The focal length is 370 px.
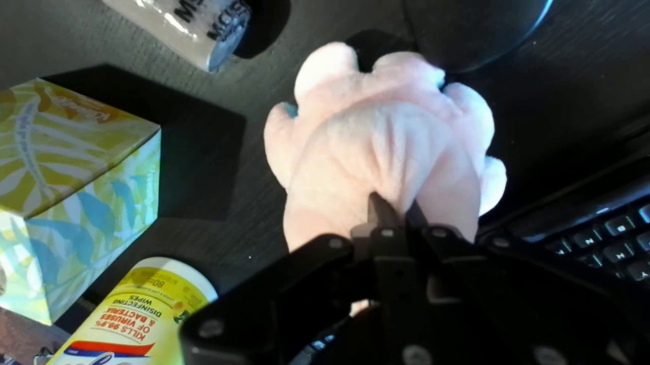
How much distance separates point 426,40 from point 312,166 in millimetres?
98

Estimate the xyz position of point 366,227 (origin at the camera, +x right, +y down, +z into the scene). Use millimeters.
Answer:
(15, 17, 145)

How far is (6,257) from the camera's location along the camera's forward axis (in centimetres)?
22.8

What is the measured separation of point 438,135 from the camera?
16.8 centimetres

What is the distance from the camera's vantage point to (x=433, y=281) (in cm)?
12.2

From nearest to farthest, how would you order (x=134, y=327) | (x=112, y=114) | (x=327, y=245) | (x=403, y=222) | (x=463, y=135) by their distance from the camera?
(x=327, y=245) < (x=403, y=222) < (x=463, y=135) < (x=112, y=114) < (x=134, y=327)

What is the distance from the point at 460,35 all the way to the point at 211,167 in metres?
0.224

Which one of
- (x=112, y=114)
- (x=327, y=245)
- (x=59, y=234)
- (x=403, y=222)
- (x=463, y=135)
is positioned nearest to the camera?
(x=327, y=245)

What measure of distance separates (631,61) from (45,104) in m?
0.400

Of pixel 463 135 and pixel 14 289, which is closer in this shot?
pixel 463 135

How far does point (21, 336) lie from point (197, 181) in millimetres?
361

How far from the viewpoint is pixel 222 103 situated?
289mm

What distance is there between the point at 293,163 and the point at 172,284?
10.16 inches

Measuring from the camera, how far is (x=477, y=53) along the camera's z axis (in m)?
0.198

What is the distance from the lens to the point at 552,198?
247 mm

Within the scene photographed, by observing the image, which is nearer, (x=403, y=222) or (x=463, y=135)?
(x=403, y=222)

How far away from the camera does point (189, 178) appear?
0.338 metres

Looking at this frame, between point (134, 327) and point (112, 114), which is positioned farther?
point (134, 327)

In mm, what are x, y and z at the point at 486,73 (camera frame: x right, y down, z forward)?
(101, -70, 237)

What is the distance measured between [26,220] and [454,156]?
0.231 metres

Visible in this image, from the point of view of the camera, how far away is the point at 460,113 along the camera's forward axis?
18.8 cm

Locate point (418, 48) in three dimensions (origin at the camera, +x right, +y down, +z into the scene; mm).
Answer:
(57, -86, 236)

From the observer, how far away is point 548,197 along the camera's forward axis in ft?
0.816
